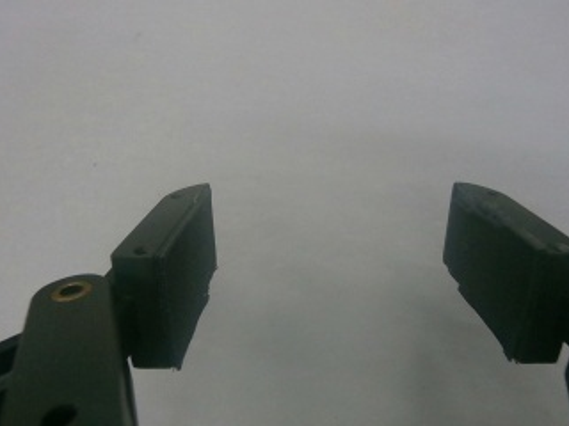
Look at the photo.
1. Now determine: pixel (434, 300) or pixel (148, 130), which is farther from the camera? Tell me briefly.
pixel (148, 130)
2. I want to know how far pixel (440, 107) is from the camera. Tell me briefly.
The camera is 165mm from pixel (440, 107).
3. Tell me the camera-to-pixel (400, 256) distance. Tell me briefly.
Pixel (400, 256) sits about 134mm away.
